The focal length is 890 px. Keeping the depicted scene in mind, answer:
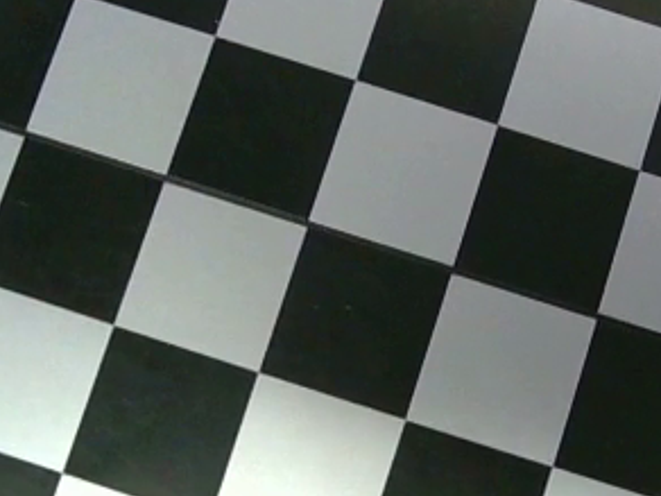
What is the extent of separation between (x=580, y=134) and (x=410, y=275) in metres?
0.047

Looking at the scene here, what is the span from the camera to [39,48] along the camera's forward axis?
0.196 m

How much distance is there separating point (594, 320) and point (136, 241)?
0.097 metres

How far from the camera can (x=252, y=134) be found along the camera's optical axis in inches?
7.49

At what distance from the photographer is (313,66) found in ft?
0.628

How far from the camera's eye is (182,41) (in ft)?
0.637

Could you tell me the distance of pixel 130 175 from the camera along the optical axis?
0.191 meters

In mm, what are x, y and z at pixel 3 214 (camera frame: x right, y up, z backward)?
(-68, 7, -192)

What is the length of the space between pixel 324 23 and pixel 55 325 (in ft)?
0.278

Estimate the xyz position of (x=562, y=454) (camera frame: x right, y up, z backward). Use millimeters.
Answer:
(48, -42, -177)

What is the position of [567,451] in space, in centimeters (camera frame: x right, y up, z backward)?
(4.9, -4.2, -17.7)

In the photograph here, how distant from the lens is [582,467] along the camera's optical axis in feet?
0.579

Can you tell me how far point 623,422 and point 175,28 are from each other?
0.413ft

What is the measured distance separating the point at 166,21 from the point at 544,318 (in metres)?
0.102

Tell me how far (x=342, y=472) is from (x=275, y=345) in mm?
29

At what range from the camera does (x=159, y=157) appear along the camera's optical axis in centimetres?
19.1

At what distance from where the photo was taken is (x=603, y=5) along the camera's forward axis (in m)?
0.189

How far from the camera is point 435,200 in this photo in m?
0.186
